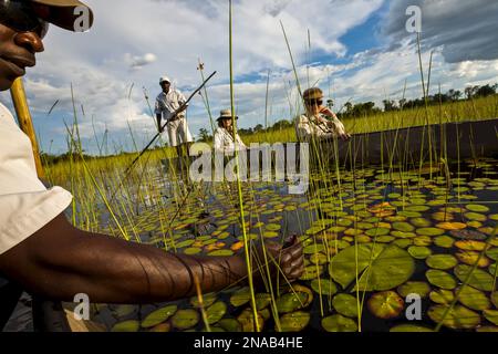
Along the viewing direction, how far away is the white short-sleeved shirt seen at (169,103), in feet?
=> 16 ft
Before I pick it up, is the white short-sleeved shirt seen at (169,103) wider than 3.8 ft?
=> No
